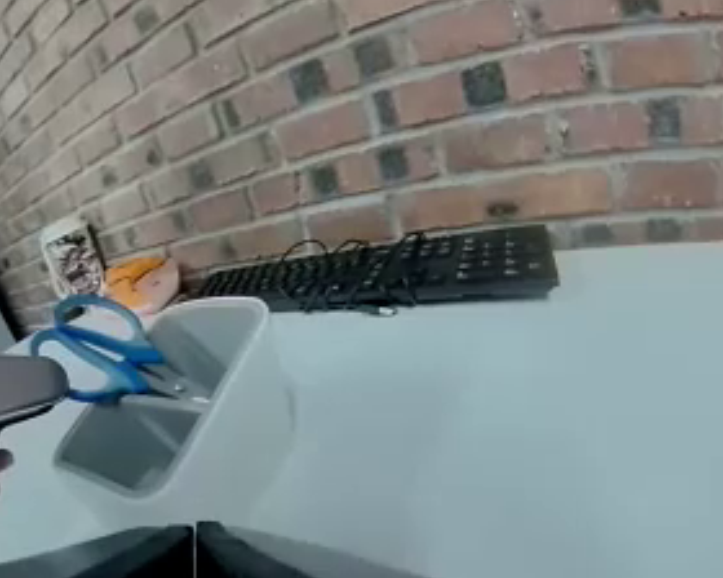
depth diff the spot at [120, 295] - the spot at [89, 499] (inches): 15.1
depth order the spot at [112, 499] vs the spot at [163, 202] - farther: spot at [163, 202]
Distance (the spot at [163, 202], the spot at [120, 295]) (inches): 6.4
